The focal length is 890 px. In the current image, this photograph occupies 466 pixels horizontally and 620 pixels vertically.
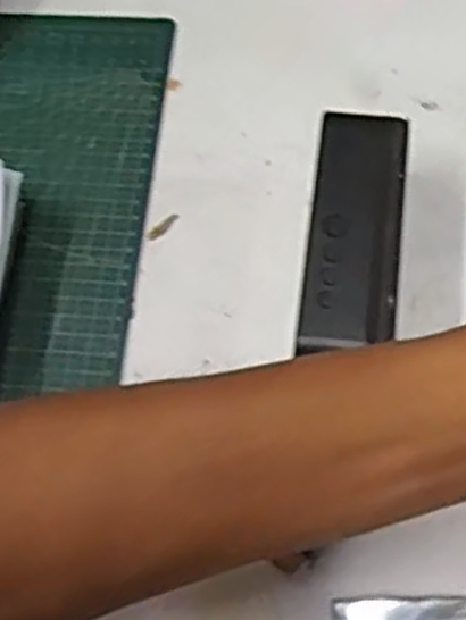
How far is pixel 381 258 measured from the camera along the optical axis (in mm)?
410

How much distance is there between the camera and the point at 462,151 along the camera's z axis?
19.63 inches

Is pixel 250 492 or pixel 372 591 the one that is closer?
pixel 250 492

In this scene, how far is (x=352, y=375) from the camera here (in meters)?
0.267

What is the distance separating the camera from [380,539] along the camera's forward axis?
424mm

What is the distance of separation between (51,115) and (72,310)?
126mm

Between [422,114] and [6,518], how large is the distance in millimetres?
344

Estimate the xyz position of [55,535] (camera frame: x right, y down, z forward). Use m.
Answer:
(-0.051, 0.064, 0.272)

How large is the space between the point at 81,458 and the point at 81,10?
372 mm

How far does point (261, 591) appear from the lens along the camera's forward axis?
429 millimetres

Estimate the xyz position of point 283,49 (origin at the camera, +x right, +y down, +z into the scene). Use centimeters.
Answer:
(3.1, -16.0, 52.7)

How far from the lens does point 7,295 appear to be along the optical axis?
491mm

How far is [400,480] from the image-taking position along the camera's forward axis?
268mm

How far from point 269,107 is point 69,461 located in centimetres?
30.6

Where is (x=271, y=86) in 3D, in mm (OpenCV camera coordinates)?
(23, -135, 524)

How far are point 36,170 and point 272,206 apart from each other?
0.456 ft

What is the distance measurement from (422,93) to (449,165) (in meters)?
0.052

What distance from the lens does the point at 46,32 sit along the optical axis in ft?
1.805

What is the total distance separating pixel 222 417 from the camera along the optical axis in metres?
0.272

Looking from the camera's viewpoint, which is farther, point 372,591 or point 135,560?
point 372,591
